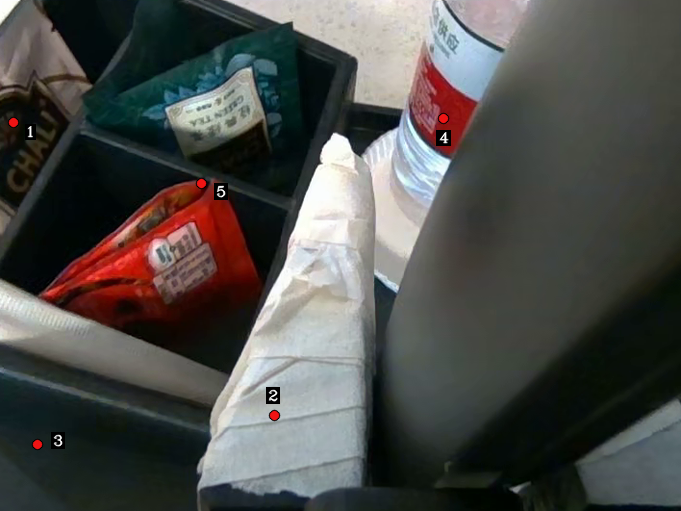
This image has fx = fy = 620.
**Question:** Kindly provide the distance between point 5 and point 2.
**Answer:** about 14.6 cm

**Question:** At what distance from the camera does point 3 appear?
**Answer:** about 22.6 cm

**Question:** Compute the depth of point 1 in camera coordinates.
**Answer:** about 21.6 cm

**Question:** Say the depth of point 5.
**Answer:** about 21.5 cm

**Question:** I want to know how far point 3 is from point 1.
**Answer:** about 11.2 cm

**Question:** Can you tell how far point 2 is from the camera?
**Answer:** about 8.2 cm

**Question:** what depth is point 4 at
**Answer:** about 21.6 cm

